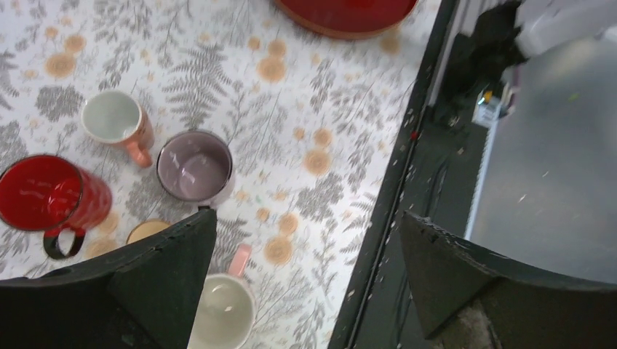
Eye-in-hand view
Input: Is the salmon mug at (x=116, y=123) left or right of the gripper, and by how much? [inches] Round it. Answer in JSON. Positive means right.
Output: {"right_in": -10}
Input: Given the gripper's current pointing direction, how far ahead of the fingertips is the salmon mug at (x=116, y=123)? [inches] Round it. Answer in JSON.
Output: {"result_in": 9}
